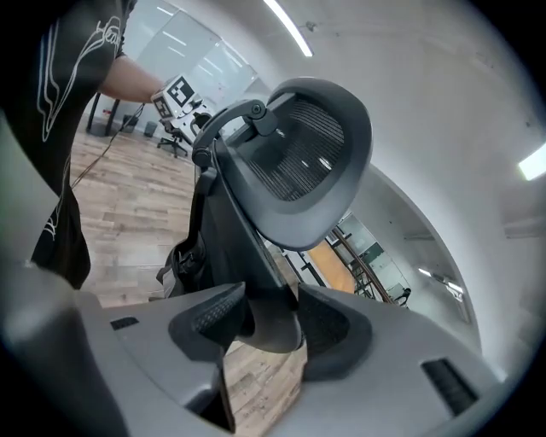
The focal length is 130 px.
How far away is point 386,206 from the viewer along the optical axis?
14.124ft

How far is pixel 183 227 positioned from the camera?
1.251 meters

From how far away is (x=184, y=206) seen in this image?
146.7 cm

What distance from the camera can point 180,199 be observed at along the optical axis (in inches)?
58.46

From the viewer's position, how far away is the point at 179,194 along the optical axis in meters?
1.531

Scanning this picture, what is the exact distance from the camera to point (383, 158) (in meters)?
1.631

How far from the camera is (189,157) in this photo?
243.7 cm
